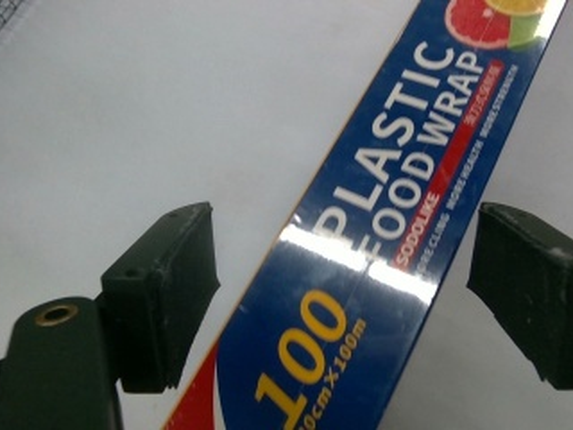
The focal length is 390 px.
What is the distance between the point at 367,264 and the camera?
4.41 inches

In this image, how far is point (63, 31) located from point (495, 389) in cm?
33.2

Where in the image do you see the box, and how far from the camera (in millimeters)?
(373, 260), 112 millimeters

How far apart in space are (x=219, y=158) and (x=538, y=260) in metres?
0.161

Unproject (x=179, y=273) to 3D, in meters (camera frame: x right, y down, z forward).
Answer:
(-0.022, 0.012, 0.082)

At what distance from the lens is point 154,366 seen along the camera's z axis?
0.074 meters

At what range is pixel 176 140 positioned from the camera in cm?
21.7

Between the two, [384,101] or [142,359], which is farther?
[384,101]

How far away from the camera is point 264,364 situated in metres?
0.109

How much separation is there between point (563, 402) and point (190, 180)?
0.604ft

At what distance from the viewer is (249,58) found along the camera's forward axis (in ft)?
0.749

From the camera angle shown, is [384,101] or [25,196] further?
[25,196]

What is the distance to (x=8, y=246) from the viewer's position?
0.217m

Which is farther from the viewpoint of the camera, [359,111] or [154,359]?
[359,111]

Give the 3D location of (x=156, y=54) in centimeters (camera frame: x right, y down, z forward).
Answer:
(-8.0, -10.0, 24.8)

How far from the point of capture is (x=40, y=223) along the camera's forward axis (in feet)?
0.713

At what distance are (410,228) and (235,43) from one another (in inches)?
6.93

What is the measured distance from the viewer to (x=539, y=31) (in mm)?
128
